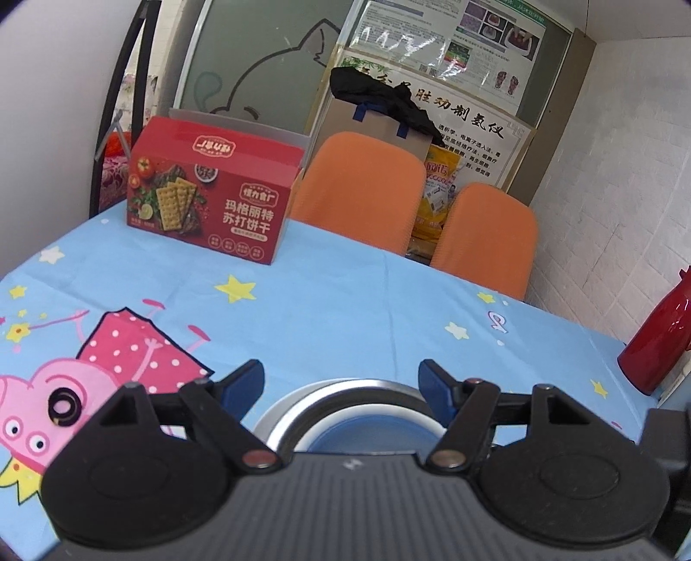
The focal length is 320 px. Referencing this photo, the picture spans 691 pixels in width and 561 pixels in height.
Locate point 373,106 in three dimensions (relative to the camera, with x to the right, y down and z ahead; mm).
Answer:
(60, -671, 1065)

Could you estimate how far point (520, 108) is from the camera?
1.153 meters

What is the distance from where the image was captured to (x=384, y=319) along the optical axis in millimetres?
404

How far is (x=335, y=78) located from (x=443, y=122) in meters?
0.505

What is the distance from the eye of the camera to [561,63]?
3.273 feet

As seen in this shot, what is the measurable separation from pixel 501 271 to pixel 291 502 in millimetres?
1112

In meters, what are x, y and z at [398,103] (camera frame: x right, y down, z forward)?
(0.156, -0.693, 1.074)

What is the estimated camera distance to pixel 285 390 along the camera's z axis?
26.3 centimetres

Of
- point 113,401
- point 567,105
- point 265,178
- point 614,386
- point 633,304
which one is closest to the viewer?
point 113,401

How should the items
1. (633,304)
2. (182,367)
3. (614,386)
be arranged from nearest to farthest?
(182,367) < (614,386) < (633,304)

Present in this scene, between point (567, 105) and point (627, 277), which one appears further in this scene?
point (567, 105)

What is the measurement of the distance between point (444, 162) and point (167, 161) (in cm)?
118.8

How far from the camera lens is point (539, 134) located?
1203 mm

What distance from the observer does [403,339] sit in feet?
1.254

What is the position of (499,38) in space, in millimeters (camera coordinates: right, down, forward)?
(626, -1100, 1001)

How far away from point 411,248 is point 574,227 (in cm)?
66.0

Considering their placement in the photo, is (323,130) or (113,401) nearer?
(113,401)

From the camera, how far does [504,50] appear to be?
1028 mm

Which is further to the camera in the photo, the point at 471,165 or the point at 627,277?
the point at 471,165

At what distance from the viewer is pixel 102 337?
0.722 feet

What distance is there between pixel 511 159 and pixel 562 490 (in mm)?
1557

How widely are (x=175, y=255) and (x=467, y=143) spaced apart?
4.320 feet

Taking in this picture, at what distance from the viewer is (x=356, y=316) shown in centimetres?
38.9
